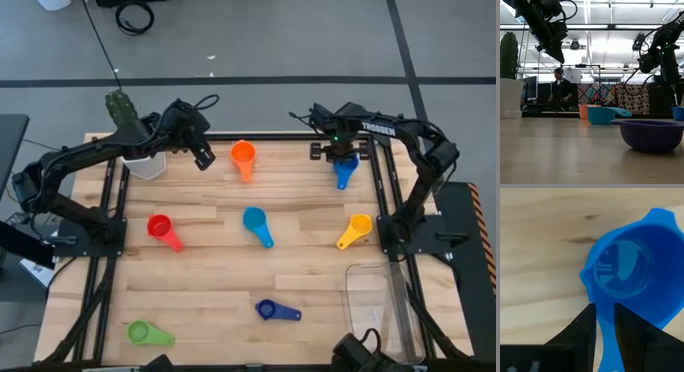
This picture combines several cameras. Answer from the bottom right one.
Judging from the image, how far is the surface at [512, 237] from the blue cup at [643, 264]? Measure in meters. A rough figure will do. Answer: 0.12 meters
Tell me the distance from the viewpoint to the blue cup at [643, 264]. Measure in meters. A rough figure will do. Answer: 0.16 meters
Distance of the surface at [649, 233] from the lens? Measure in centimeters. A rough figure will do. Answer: 13 centimeters
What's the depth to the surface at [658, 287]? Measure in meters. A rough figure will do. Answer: 0.15 meters
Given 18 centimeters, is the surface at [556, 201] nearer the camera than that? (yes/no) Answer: yes
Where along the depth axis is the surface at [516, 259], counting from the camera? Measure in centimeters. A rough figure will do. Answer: 14 centimeters
